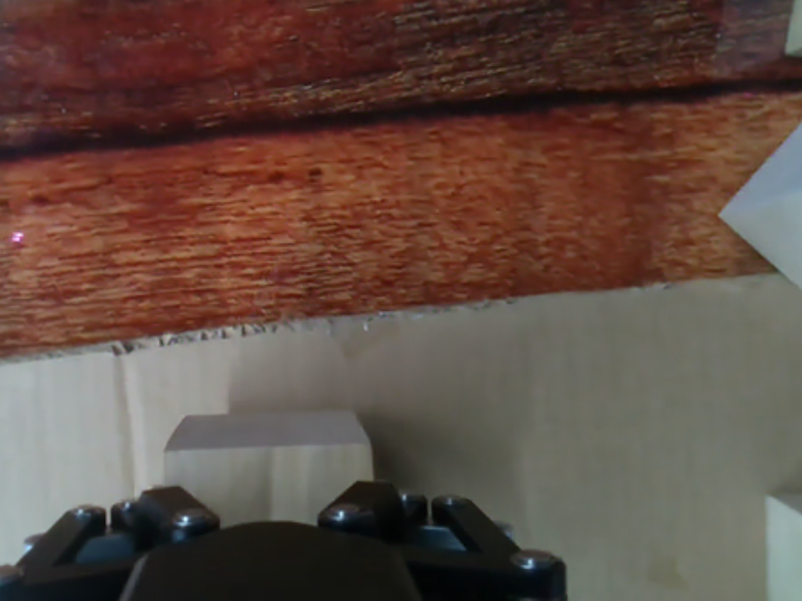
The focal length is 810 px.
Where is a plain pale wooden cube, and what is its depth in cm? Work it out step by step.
Pixel: (267, 465)
Edges: (165, 471), (371, 464)
Size in pixels = √((371 - 165)² + (471 - 464)²) = 206 px
Actual size ≈ 5.3 cm
Depth = focal length × actual size / size in pixels = 810 × 5.3 / 206 = 20.8 cm
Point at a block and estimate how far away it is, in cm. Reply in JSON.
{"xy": [788, 210], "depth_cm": 25.8}
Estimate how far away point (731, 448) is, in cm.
29.5
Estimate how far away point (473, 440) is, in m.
0.298
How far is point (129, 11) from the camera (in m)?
0.302
